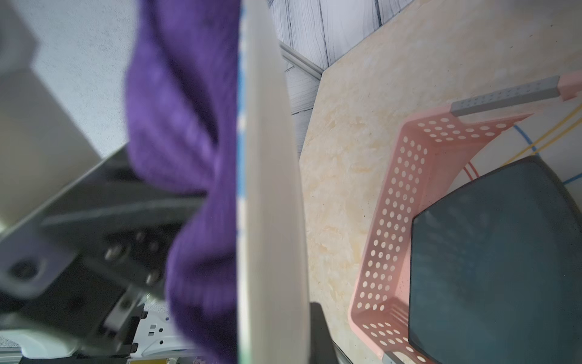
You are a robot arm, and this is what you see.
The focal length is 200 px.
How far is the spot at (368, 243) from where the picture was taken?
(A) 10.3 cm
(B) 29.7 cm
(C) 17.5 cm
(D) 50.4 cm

B

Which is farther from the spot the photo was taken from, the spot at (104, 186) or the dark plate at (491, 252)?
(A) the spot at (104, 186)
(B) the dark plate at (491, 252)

B

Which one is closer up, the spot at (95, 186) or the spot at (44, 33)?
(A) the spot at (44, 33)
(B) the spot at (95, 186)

B

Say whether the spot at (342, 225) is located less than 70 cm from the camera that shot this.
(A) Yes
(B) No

A

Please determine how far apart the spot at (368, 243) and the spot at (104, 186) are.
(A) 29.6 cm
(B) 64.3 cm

A

